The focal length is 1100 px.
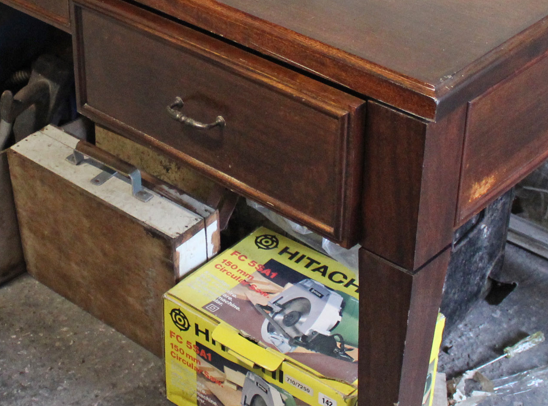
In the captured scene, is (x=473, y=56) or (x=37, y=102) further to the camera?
(x=37, y=102)

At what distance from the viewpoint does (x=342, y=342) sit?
170 centimetres

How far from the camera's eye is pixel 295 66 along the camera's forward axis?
1261 mm

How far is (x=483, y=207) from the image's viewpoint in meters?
1.39

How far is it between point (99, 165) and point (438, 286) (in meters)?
0.78

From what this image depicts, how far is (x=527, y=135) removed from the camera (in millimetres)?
1370

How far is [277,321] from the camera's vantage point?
68.1 inches

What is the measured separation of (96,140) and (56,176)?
9.5 inches

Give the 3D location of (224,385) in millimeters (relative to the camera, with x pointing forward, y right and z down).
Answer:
(1746, -78, 286)

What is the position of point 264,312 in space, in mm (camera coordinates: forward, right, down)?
(1744, -16, 171)

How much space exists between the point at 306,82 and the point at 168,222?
62cm

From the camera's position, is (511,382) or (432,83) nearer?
(432,83)

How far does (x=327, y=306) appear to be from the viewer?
1.77 metres

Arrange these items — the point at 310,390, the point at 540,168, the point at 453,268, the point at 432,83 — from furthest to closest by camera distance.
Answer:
1. the point at 540,168
2. the point at 453,268
3. the point at 310,390
4. the point at 432,83

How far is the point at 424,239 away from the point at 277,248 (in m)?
0.64

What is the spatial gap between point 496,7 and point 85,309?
1.07m

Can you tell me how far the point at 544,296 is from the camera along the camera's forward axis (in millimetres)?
2125

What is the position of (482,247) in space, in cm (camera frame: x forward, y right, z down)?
(200, 37, 8)

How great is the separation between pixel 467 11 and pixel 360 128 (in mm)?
197

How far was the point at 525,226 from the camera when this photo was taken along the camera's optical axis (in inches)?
88.0

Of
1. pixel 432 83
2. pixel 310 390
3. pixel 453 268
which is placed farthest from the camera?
pixel 453 268

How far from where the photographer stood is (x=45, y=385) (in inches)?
74.5

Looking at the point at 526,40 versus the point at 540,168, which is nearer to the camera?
the point at 526,40
